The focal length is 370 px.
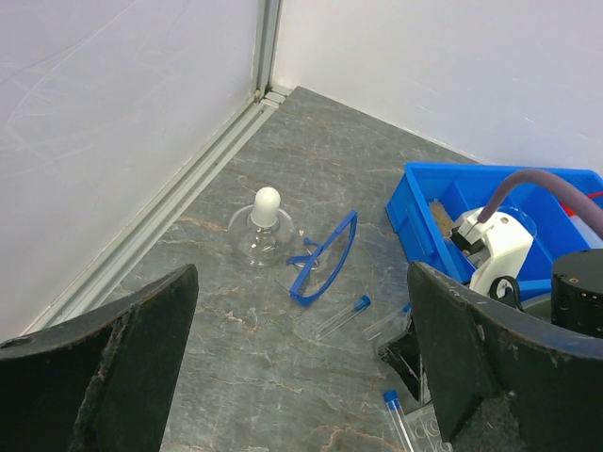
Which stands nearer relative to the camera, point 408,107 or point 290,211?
point 290,211

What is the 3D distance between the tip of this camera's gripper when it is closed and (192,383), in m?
0.273

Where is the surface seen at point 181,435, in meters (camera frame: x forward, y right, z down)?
(0.331, -0.114, 0.189)

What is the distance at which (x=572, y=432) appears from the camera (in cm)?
6.1

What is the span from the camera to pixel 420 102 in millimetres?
659

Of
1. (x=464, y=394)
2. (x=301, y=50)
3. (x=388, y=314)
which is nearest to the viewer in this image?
(x=464, y=394)

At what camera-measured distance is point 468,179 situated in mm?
535

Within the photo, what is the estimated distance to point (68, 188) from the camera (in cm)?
37.5

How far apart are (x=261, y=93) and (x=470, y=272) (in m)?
0.505

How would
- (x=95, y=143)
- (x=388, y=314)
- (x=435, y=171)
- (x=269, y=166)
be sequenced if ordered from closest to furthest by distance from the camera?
(x=95, y=143)
(x=388, y=314)
(x=435, y=171)
(x=269, y=166)

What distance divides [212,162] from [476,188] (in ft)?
1.313

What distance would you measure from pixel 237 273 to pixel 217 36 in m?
0.341

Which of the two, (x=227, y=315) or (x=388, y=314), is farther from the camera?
(x=388, y=314)

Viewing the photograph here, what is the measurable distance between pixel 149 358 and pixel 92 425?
0.089ft

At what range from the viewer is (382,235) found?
0.525 m

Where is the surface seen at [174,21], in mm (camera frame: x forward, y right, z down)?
(423, -153, -239)

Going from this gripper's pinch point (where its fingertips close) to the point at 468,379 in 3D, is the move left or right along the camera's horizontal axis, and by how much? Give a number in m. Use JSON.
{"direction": "right", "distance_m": 0.043}

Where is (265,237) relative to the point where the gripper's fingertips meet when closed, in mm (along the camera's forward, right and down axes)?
(279, -46, -7)

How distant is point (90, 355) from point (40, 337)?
0.014m

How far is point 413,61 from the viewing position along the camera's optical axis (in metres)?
0.617

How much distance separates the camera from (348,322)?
1.416ft

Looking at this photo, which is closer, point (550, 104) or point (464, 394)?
point (464, 394)

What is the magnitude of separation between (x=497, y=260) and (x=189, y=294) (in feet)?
0.744

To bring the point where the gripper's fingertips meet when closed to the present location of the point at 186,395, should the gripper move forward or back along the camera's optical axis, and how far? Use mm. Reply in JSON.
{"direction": "forward", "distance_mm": 203}

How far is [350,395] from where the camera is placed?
0.381 meters

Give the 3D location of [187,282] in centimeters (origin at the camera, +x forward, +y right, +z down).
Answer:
(13.6, -4.4, 2.0)

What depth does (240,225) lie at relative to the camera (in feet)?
1.446
